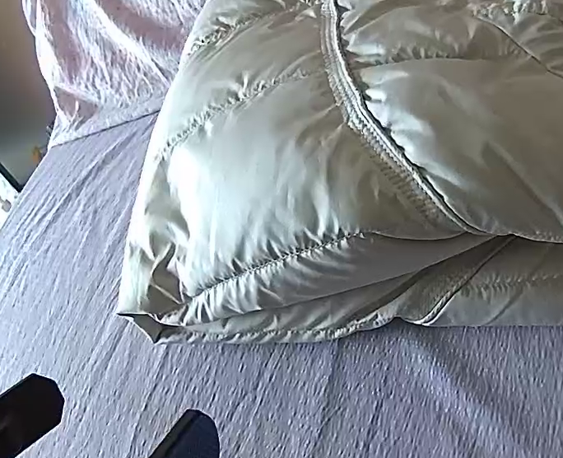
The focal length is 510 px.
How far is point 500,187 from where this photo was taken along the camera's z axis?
168 millimetres

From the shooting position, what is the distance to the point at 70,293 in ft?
1.35

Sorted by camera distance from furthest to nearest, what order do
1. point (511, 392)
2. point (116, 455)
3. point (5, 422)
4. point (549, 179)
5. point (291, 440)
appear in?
point (116, 455), point (291, 440), point (511, 392), point (549, 179), point (5, 422)

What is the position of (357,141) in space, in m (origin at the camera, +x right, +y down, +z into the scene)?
(0.029, -0.034, 0.193)

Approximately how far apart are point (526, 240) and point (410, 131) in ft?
0.23

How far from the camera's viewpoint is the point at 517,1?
212 millimetres

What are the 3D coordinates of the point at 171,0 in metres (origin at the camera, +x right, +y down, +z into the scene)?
(-0.128, -0.236, 0.489)

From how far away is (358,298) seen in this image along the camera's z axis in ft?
0.74

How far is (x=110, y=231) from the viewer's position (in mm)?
439

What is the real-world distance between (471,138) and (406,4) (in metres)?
0.10

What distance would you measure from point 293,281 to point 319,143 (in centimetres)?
6.1

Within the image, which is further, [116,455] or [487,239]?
[116,455]

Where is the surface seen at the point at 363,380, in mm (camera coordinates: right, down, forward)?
(38, 74, 238)

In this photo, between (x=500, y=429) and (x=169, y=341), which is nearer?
(x=500, y=429)

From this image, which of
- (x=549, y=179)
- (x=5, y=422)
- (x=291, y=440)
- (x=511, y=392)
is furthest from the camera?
(x=291, y=440)

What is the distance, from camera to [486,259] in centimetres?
20.2

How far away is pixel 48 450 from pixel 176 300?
173mm

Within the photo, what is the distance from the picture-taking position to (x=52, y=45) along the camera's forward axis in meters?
0.59

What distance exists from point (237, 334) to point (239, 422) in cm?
4.7

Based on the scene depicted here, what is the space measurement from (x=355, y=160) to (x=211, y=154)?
86mm

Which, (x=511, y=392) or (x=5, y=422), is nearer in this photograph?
(x=5, y=422)

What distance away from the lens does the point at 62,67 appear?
1.980ft

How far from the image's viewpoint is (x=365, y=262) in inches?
8.07
